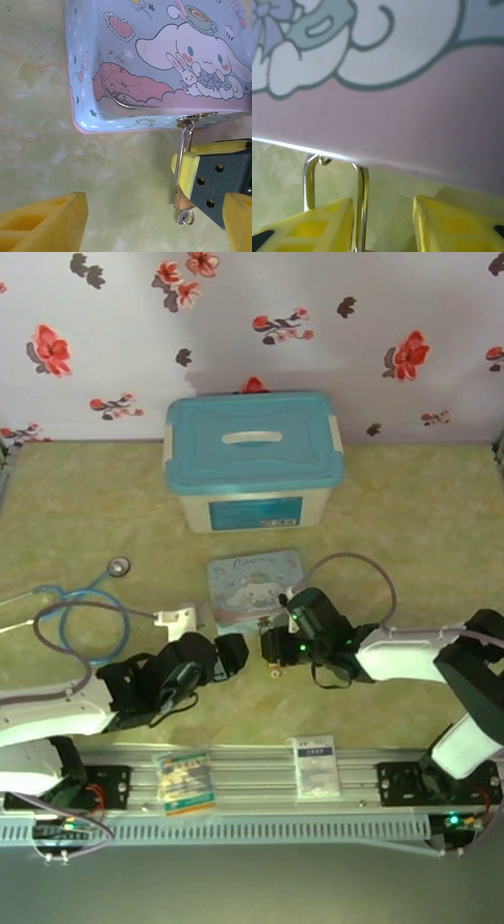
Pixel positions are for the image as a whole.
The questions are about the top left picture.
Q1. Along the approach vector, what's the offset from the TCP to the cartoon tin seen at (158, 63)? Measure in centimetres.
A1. 6.4

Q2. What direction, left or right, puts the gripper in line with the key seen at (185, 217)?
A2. right

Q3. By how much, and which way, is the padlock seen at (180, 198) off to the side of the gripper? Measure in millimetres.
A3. right: 23

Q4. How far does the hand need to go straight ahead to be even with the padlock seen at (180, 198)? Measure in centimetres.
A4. 6.6

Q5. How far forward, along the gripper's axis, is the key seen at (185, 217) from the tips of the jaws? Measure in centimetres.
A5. 6.4

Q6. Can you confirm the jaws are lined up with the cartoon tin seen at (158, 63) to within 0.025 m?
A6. No.

